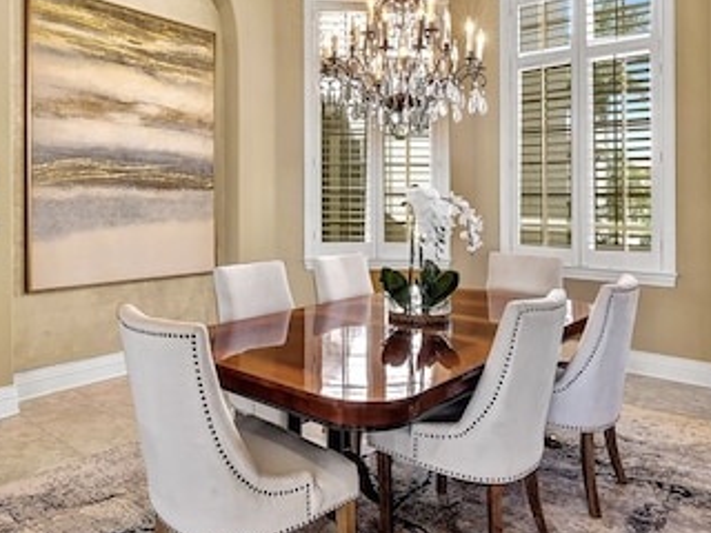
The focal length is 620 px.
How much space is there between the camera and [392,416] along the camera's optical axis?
5.98 ft

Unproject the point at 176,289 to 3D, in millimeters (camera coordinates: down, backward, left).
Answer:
(171, -4960, 1457)

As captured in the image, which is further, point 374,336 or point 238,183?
point 238,183

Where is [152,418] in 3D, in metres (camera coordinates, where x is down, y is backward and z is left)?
(0.41, -1.73, 0.57)

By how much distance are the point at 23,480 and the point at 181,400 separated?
173cm

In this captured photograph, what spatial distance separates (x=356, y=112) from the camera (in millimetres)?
3463

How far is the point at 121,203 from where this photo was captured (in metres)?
4.47

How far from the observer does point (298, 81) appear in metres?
5.27

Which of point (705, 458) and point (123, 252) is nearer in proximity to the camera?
point (705, 458)

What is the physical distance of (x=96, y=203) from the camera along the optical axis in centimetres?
432

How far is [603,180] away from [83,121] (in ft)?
12.8

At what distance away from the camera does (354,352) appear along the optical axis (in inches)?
92.8

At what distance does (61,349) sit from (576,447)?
3.29 metres

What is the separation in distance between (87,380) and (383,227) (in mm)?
2641

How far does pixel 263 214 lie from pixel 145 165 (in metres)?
1.07

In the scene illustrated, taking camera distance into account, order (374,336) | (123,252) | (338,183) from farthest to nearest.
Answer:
(338,183) > (123,252) > (374,336)

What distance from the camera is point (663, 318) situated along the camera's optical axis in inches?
189

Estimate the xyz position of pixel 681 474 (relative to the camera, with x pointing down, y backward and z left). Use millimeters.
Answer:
(949, -3184, -1504)

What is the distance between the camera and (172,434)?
66.7 inches

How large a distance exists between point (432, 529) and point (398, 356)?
2.49 ft

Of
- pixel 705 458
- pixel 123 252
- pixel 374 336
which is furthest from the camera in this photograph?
pixel 123 252

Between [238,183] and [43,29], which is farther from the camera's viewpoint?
[238,183]

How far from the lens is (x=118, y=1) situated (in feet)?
14.2
